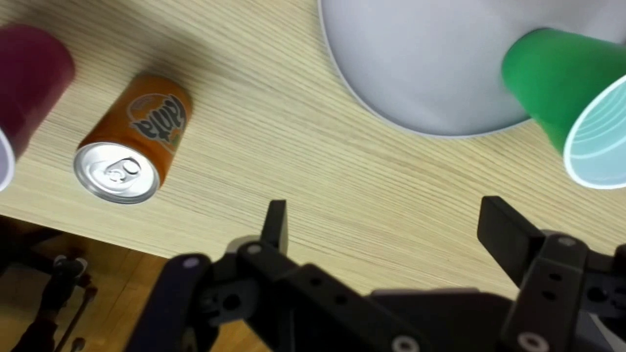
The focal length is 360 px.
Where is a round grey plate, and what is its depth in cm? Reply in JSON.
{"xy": [430, 78], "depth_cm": 31.4}
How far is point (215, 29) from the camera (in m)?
0.284
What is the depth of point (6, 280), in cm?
158.7
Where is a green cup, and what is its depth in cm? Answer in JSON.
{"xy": [552, 86], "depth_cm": 23.9}
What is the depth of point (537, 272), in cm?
9.2
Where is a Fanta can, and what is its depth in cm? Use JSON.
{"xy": [157, 117], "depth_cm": 26.0}
